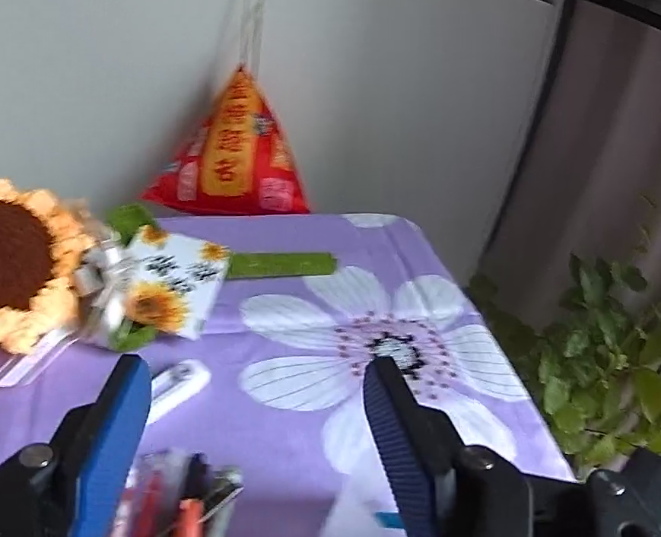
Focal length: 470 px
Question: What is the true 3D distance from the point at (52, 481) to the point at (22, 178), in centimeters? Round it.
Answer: 68 centimeters

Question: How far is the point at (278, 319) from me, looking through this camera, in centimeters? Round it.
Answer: 40 centimeters

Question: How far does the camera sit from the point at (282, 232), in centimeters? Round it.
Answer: 50 centimeters

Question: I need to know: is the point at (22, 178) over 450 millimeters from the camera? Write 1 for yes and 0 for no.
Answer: 1

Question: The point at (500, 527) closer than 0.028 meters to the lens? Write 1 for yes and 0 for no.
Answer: 0

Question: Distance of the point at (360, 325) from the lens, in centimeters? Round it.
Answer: 42 centimeters

